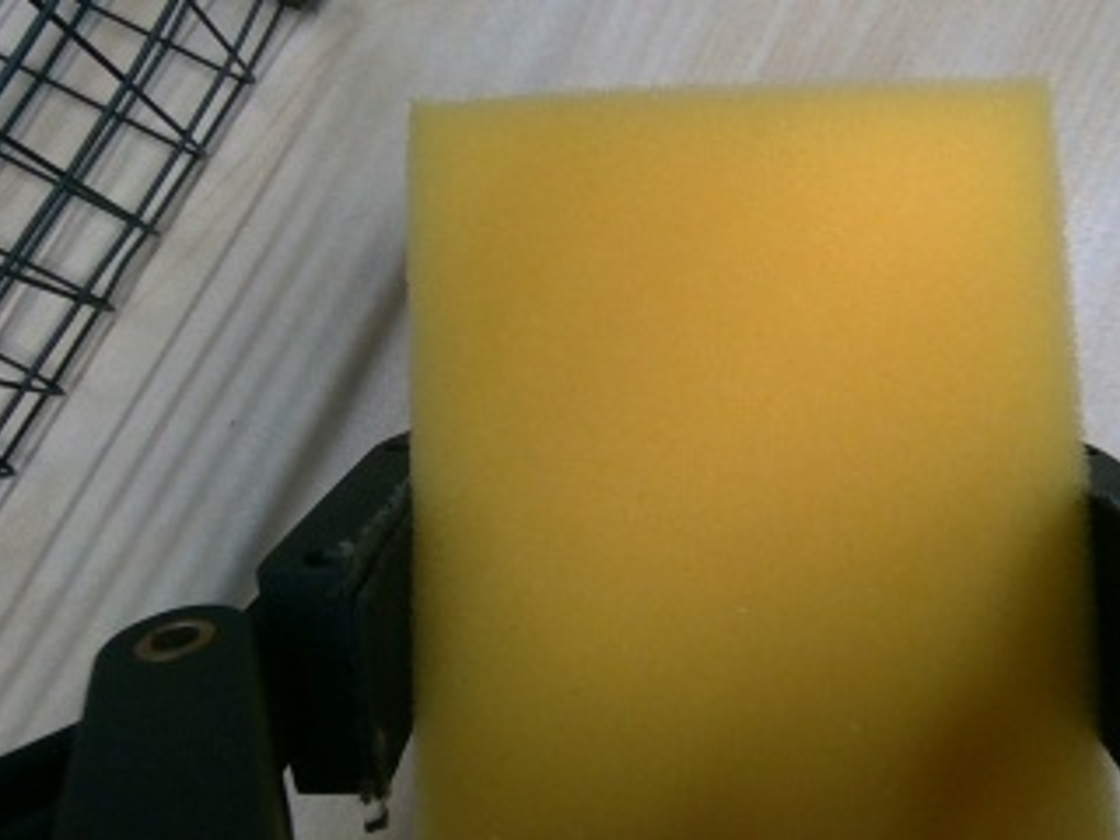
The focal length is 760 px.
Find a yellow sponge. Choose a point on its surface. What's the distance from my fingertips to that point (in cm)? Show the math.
Where the fingertips would meet: at (726, 470), depth ≈ 11.4 cm
Yellow sponge: at (743, 474), depth ≈ 7.5 cm
Ahead = object depth − fingertip depth = 7.5 − 11.4 = -3.9 cm
Right of the fingertips ≈ -0.2 cm
Down from the fingertips ≈ -0.2 cm
Distance = √(ahead² + right² + down²) = √((-3.9)² + (-0.2)² + (-0.2)²) = 3.9 cm
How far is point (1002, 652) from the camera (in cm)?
7.5
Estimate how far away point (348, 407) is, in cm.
11.1
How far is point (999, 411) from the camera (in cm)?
7.6
